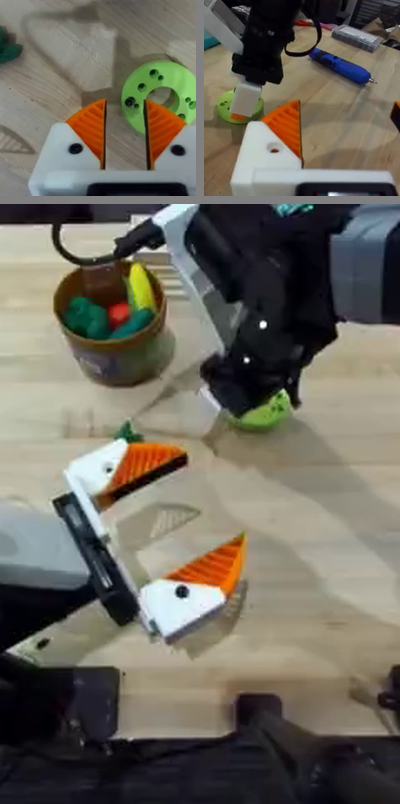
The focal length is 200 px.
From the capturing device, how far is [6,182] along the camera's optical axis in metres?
0.286

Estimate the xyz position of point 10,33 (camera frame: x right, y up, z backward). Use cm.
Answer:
(-9.0, 6.8, -22.0)

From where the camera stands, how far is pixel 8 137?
26.2 centimetres

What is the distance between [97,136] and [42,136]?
0.120m

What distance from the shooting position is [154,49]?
21.2 centimetres

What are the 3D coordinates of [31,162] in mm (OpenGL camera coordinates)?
(-85, -84, -272)

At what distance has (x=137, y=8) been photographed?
7.88 inches

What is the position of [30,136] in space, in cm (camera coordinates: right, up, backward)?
(-8.3, -4.7, -25.9)

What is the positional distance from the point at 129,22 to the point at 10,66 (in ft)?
0.455

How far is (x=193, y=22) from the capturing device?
199mm

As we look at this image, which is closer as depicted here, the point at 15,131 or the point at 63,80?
the point at 63,80

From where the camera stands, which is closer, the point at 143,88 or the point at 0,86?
the point at 143,88

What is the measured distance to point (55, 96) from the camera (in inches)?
9.42

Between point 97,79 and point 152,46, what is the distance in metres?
0.071

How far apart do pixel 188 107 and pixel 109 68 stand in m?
0.098

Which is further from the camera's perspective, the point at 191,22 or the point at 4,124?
the point at 4,124

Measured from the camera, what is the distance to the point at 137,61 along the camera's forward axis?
0.218 meters

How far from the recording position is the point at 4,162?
0.903 feet

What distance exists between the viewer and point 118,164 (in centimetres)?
26.4

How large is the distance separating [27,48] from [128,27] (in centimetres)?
11.1

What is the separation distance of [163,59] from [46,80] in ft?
0.438
